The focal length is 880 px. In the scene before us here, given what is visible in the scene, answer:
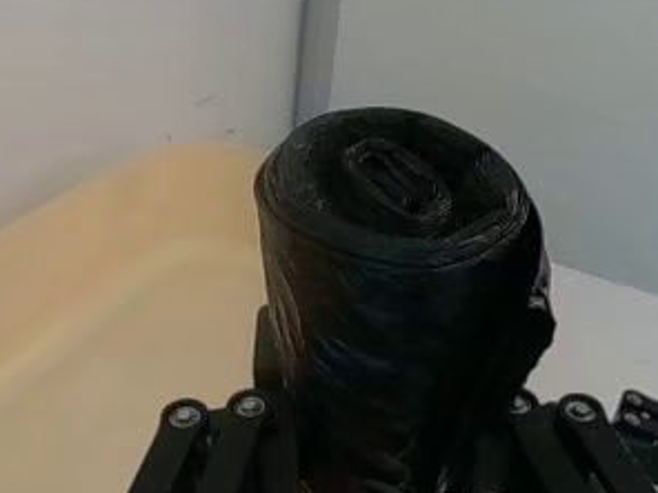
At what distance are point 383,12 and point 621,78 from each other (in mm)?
213

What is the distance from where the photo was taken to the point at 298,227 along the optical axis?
140mm

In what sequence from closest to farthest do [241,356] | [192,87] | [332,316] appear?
1. [332,316]
2. [241,356]
3. [192,87]

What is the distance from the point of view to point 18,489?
1.414 feet

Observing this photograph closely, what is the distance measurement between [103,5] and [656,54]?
0.433 metres

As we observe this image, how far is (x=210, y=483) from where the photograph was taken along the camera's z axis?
0.146 metres

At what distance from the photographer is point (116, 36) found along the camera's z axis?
57.5cm

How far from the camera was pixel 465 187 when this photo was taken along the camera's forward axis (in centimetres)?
14.7

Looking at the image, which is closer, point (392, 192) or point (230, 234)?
point (392, 192)

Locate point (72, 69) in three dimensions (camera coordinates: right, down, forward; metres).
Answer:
(-0.159, -0.110, 0.549)

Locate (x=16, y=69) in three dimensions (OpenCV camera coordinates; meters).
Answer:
(-0.178, -0.101, 0.507)

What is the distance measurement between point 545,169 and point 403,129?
639 millimetres

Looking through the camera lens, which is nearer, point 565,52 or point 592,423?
point 592,423

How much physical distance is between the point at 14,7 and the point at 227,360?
0.239m

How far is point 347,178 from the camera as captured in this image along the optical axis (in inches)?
5.76

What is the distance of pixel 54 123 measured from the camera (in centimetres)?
55.2

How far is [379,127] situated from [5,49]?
0.398 m

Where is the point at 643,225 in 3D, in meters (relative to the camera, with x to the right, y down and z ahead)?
(0.274, -0.018, 0.751)

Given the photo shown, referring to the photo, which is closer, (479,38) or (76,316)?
(76,316)

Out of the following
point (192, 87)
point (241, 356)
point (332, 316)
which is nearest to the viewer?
point (332, 316)

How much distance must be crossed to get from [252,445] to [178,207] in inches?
19.77

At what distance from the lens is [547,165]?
76.4cm

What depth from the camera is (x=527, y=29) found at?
0.731m
